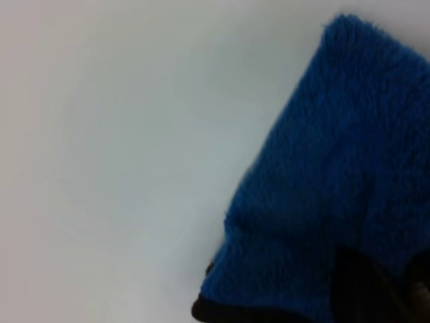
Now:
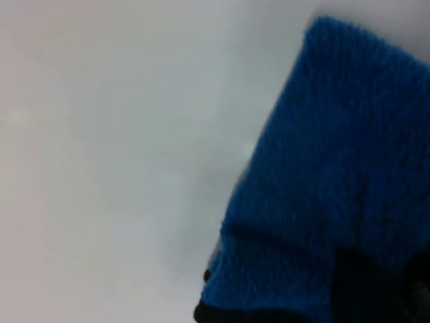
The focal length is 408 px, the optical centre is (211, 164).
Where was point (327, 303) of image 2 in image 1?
moved
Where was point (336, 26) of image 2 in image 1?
moved
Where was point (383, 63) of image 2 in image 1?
moved
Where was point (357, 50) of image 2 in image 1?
moved
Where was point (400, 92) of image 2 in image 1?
moved
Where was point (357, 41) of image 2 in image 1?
moved
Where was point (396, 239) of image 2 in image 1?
moved
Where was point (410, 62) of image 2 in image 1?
moved
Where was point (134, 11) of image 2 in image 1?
out of view
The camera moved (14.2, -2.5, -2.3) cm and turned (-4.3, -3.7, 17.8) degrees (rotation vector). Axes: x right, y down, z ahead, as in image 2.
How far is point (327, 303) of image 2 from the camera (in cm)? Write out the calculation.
Same point in image 1: it moved, so can't triangulate
Estimated depth ≈ 12.4 cm
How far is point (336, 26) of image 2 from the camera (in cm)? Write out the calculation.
Same point in image 1: it moved, so can't triangulate
Estimated depth ≈ 11.4 cm
